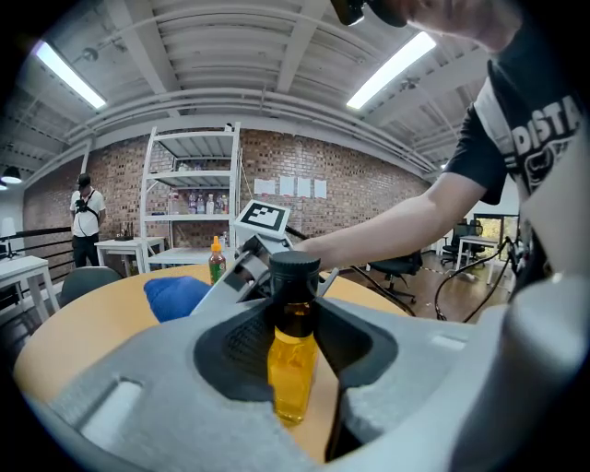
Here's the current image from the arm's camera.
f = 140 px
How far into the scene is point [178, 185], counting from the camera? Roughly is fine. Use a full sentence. Looking through the camera, point [178, 185] is about 150 centimeters away.
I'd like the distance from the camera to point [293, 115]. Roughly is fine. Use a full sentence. The distance from the camera to point [293, 115] is 170 centimeters.
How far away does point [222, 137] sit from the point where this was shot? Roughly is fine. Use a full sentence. In camera coordinates, point [222, 137] has a depth of 119 centimeters.
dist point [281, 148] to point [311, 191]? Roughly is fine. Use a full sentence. The vector from point [281, 148] to point [311, 191] has a length of 81 centimeters.
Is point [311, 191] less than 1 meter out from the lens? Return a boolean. false
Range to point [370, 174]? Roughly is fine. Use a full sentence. Point [370, 174] sits 254 centimeters from the camera.
